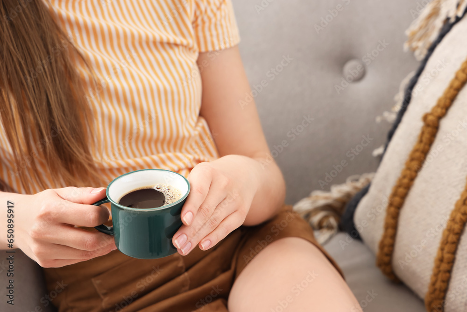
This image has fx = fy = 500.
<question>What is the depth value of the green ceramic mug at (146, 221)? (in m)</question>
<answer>The green ceramic mug at (146, 221) sits about 0.500 m away.</answer>
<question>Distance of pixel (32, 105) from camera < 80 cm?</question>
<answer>Yes.</answer>
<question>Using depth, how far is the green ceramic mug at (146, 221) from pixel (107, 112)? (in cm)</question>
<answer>Looks like 24.0 cm.</answer>
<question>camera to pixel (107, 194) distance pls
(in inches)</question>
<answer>Roughly 20.1 in.</answer>
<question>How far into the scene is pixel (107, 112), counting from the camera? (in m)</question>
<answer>Pixel (107, 112) sits about 0.686 m away.</answer>
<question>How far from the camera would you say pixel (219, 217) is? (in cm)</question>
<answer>That's 58.7 cm.</answer>
